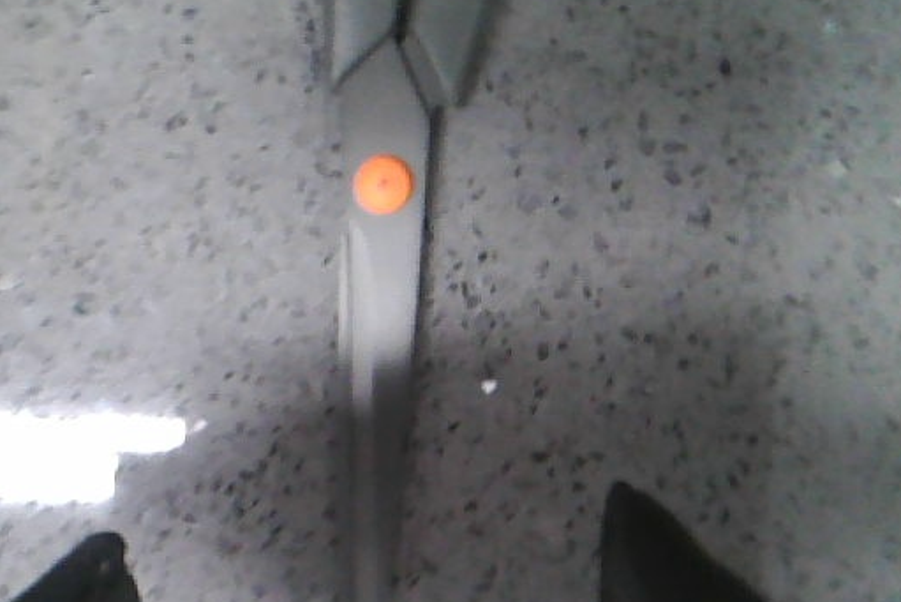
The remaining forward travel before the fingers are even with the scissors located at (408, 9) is 6.0 centimeters.
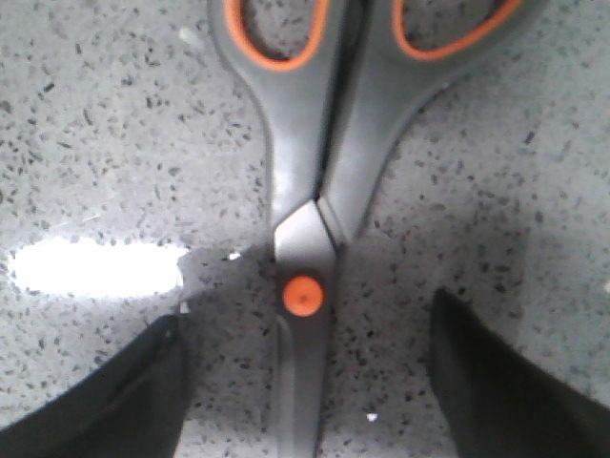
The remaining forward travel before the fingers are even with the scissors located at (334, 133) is 1.7 centimeters.
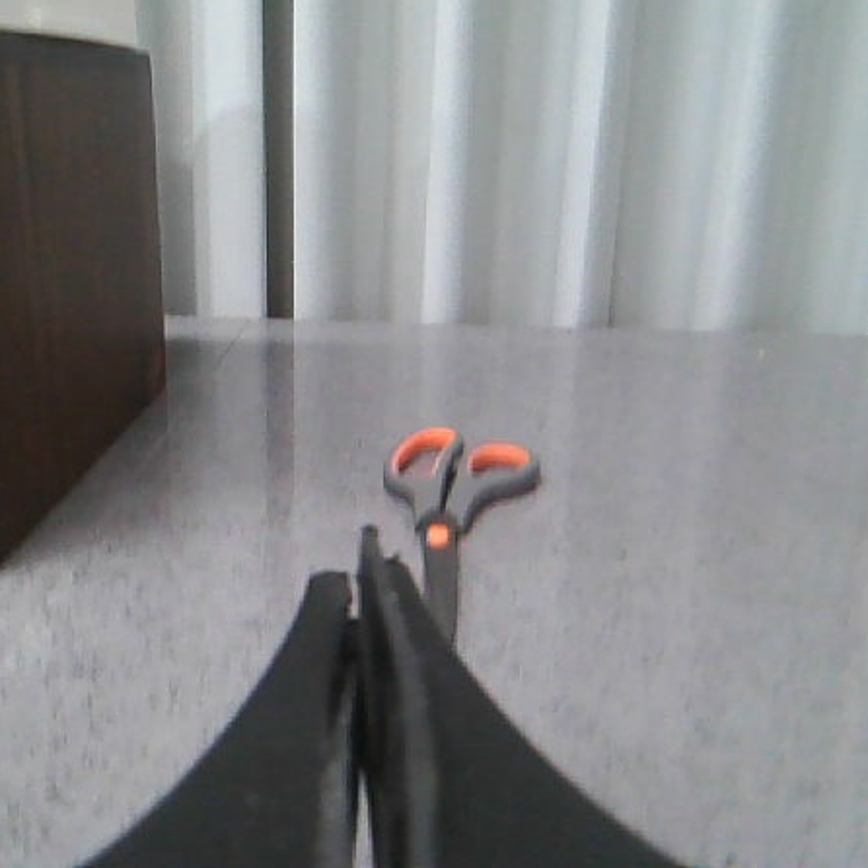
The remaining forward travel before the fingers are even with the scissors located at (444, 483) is 32.3 centimeters.
